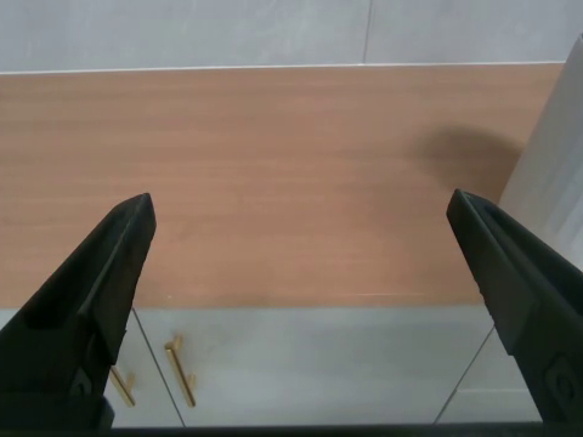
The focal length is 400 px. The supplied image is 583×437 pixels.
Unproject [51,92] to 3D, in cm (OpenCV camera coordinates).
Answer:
(-45.0, -23.6, 71.9)

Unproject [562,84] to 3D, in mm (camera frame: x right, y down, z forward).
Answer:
(232, -115, 346)

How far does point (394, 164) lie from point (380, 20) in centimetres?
37.5

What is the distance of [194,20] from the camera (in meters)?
0.741

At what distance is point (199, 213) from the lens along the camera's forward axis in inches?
18.43

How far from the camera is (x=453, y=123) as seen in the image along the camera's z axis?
63.7 centimetres

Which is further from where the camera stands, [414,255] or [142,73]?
[142,73]

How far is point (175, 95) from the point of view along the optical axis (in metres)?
0.708

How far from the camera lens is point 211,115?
2.128 feet

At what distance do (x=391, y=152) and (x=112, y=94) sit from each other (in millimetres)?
511

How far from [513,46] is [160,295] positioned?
830 millimetres

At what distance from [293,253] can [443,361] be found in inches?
9.24

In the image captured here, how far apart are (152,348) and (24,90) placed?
61.0cm

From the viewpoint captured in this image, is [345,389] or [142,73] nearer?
[345,389]

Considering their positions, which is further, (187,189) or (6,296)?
(187,189)

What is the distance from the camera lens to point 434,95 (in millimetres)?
715

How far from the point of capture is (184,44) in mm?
772

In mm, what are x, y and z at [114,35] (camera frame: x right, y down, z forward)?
(-344, -355, 752)

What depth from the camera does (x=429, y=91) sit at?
0.728 meters

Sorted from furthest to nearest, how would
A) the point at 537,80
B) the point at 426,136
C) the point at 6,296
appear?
the point at 537,80
the point at 426,136
the point at 6,296

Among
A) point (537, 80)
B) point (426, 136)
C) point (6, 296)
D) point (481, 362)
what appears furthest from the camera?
point (537, 80)

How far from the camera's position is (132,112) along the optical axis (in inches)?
25.95

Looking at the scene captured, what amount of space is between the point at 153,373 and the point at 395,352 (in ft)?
0.948
